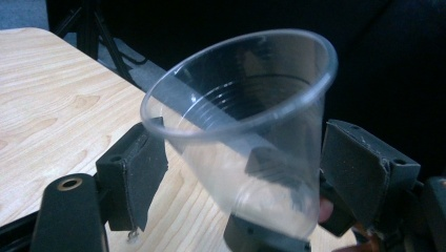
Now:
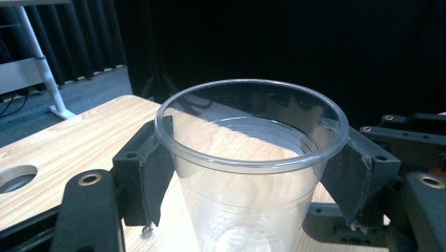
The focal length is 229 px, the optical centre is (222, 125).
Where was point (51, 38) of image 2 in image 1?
out of view
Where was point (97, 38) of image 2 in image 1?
out of view
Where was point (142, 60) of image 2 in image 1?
out of view
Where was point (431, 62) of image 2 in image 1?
[346, 84]
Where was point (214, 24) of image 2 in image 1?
out of view
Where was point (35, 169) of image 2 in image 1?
out of view
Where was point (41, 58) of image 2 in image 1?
out of view
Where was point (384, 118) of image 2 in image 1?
moved
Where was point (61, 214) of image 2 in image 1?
on the gripper
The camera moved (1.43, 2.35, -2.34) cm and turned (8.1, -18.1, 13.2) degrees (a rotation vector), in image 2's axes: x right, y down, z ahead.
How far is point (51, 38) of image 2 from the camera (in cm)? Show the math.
Same point in image 1: out of view, so can't triangulate
Depth by eye ≈ 175.7 cm
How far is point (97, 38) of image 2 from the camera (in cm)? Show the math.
Same point in image 1: out of view, so can't triangulate
Depth by eye ≈ 201.9 cm
